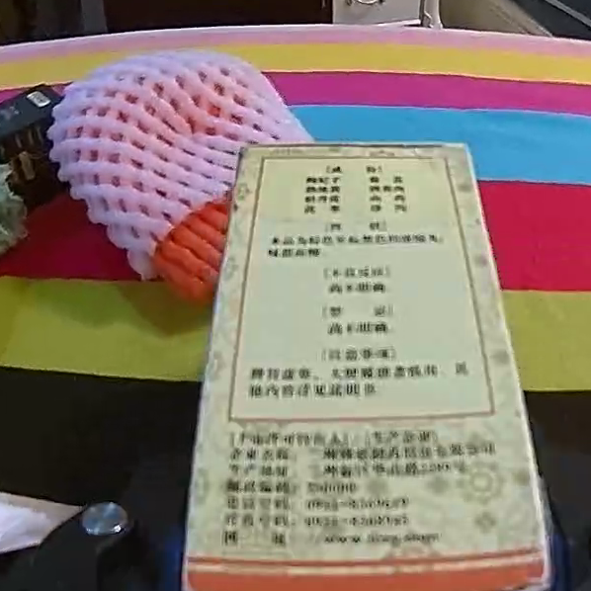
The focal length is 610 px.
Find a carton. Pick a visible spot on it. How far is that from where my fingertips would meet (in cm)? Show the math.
Where the fingertips would meet: at (373, 422), depth ≈ 12.9 cm
Carton: at (362, 374), depth ≈ 9.3 cm
Forward = object depth - fingertip depth = 9.3 - 12.9 = -3.6 cm
Right of the fingertips ≈ -0.2 cm
Down from the fingertips ≈ -1.8 cm
Straight-line distance = √(forward² + right² + down²) = √((-3.6)² + (-0.2)² + (-1.8)²) = 4.0 cm
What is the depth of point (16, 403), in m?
0.16
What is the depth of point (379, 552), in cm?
7.2
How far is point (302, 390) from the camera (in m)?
0.09
